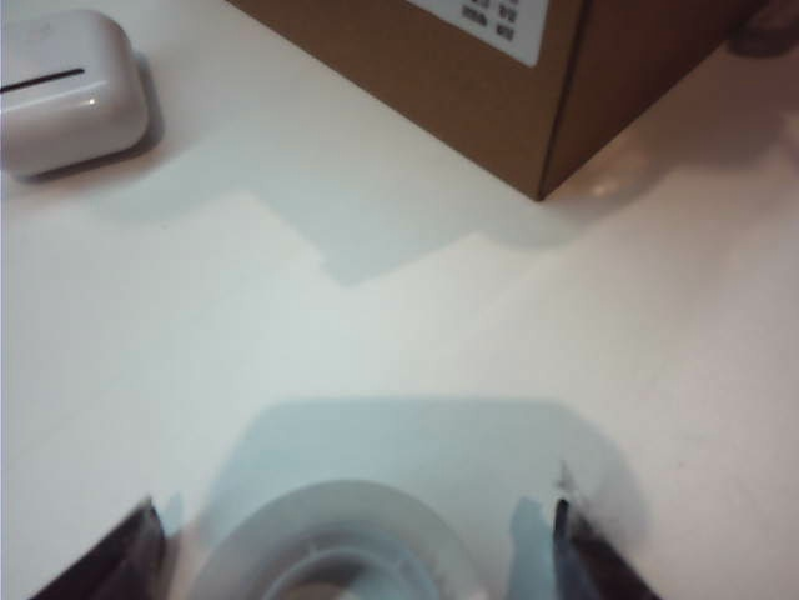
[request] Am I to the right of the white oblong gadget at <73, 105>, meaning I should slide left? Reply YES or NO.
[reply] YES
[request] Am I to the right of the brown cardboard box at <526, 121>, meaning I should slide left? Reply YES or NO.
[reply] NO
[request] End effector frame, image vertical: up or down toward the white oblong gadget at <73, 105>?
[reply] Up
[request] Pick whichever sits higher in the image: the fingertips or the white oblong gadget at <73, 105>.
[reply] The white oblong gadget at <73, 105>
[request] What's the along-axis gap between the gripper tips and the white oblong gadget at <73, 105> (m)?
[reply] 0.083 meters
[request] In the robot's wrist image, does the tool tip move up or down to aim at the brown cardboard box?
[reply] Up
